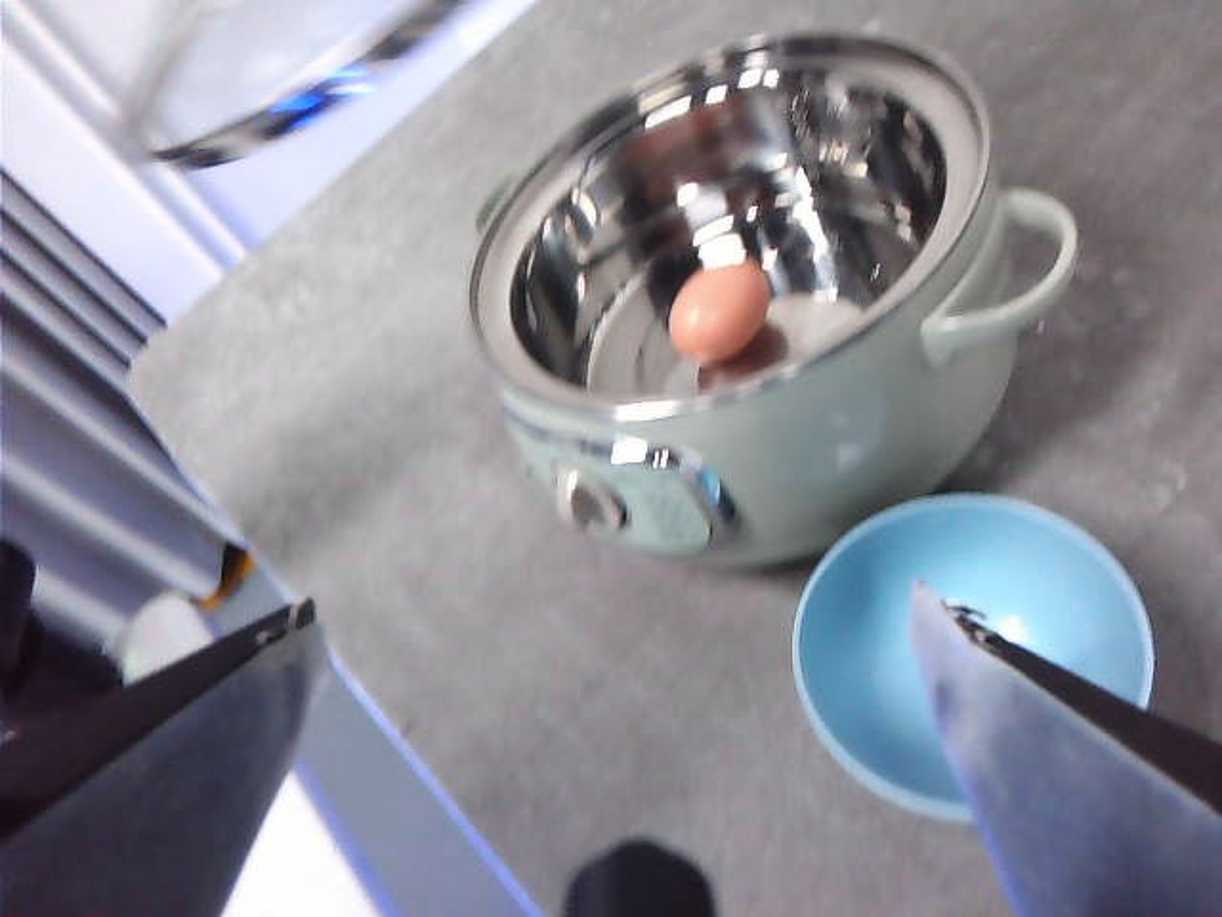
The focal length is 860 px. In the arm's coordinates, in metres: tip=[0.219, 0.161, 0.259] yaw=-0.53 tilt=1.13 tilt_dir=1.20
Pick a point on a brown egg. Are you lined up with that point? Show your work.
Brown egg: at (720, 312)
Spot straight below the gripper: below the picture
Offset right in the picture: about -0.003 m
Offset up in the picture: about 0.261 m
Picture right, in the arm's axes = (cos(yaw), sin(yaw)) = (cos(-0.53), sin(-0.53)) = (0.863, -0.506)
Picture up, in the arm's axes = (-sin(yaw), cos(yaw)) = (0.506, 0.863)
Move = offset right * picture right + offset up * picture up = -0.003 * (0.863, -0.506) + 0.261 * (0.506, 0.863) = (0.129, 0.227) m
Goal = tip + move = (0.219, 0.161) + (0.129, 0.227) = (0.348, 0.388) m
Length of the move = sqrt(0.129^2 + 0.227^2) = 0.261 m
Lined up (within 0.02 m)? 0.261 >= 0.02, so no
